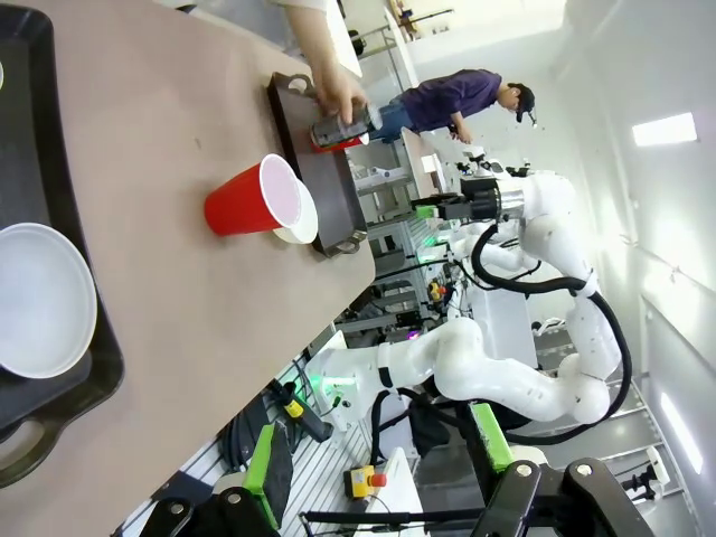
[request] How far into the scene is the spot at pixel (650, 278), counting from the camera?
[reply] About 3.00 m.
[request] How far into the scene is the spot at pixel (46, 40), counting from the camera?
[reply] About 0.26 m.
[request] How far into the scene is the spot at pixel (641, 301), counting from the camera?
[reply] About 3.22 m.
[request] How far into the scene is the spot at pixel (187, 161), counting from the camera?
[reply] About 0.56 m.
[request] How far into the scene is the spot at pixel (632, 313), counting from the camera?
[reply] About 3.42 m.
